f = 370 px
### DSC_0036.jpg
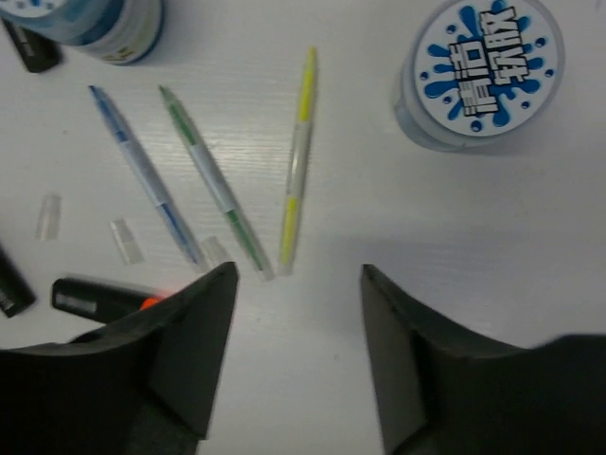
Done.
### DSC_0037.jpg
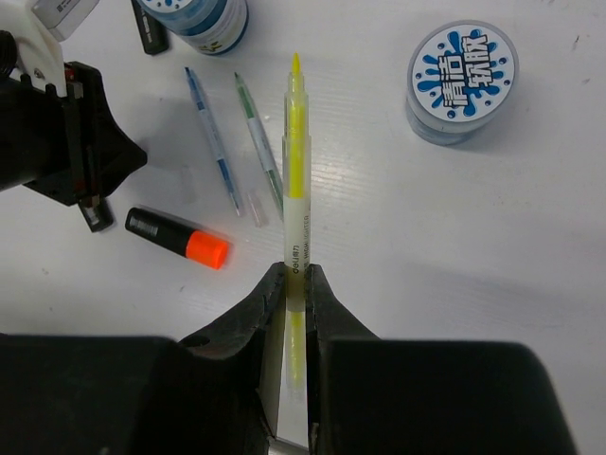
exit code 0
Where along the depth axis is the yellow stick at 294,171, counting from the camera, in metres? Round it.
The depth is 0.13 meters.
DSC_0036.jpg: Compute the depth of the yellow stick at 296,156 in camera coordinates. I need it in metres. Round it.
I'd estimate 0.24 meters.
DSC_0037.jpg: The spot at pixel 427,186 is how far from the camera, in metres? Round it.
Roughly 0.29 meters from the viewpoint.
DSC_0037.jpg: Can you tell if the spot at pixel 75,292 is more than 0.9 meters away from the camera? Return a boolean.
false
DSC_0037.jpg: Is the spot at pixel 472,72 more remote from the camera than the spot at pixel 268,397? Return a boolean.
true
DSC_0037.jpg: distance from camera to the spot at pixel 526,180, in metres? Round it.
0.28 meters from the camera.
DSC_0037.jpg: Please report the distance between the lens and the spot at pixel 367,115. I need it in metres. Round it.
0.30 meters or so.
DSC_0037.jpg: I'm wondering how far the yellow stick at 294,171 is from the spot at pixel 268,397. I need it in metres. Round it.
Best guess: 0.08 meters.
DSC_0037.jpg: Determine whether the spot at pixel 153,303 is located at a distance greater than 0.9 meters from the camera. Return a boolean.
false
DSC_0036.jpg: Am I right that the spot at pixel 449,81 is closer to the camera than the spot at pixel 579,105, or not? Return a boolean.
true
